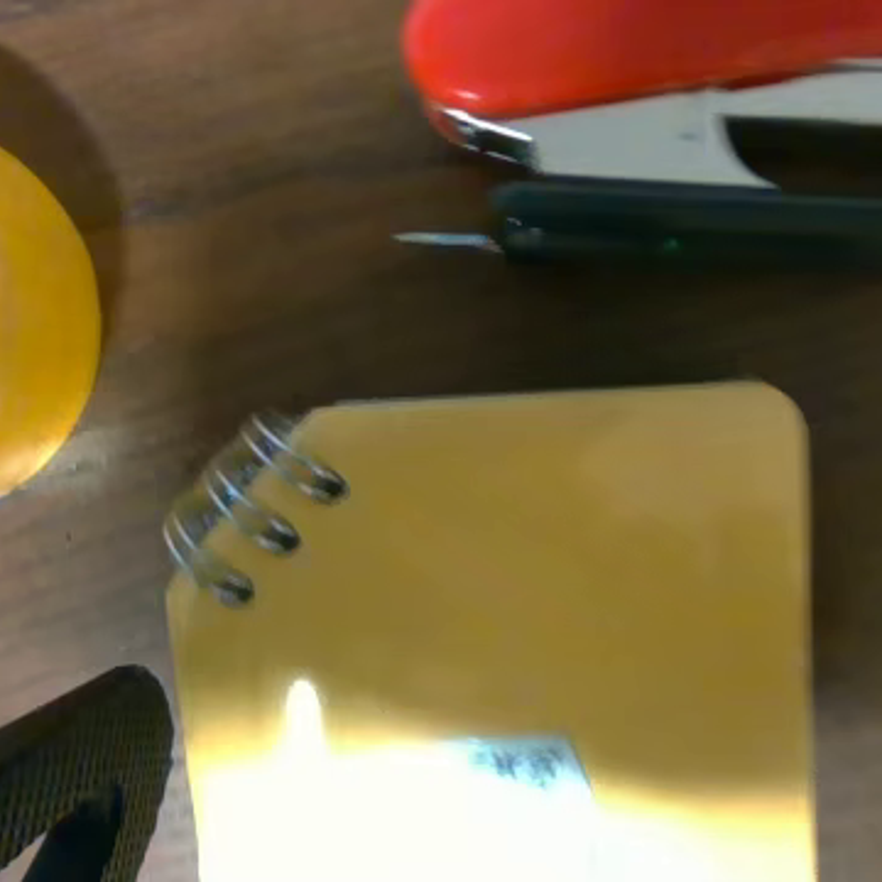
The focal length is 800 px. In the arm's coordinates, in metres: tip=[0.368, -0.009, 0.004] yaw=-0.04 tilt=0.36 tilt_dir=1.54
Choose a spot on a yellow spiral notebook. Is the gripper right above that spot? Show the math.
Yellow spiral notebook: pixel (488, 596)
Going straight down, the gripper lands at: (537, 717)
Error right in the picture ~ -0.007 m
Error up in the picture ~ 0.015 m
Picture right, in the arm's axes = (cos(yaw), sin(yaw)) = (cos(-0.04), sin(-0.04)) = (0.999, -0.040)
Picture up, in the arm's axes = (-sin(yaw), cos(yaw)) = (0.040, 0.999)
Move = error right * picture right + error up * picture up = -0.007 * (0.999, -0.040) + 0.015 * (0.040, 0.999) = (-0.006, 0.015) m
New position = tip + move = (0.368, -0.009) + (-0.006, 0.015) = (0.362, 0.006) m
Length of the move = sqrt((-0.006)**2 + 0.015**2) = 0.016 m
Lined up (within 0.02 m)? 0.016 < 0.02, so yes
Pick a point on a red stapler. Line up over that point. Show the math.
Red stapler: pixel (591, 89)
Going straight down, the gripper lands at: (537, 717)
Error right in the picture ~ 0.005 m
Error up in the picture ~ 0.072 m
Picture right, in the arm's axes = (cos(yaw), sin(yaw)) = (cos(-0.04), sin(-0.04)) = (0.999, -0.040)
Picture up, in the arm's axes = (-sin(yaw), cos(yaw)) = (0.040, 0.999)
Move = error right * picture right + error up * picture up = 0.005 * (0.999, -0.040) + 0.072 * (0.040, 0.999) = (0.008, 0.072) m
New position = tip + move = (0.368, -0.009) + (0.008, 0.072) = (0.376, 0.063) m
Length of the move = sqrt(0.008**2 + 0.072**2) = 0.072 m
Lined up already (within 0.02 m)? 0.072 >= 0.02, so no
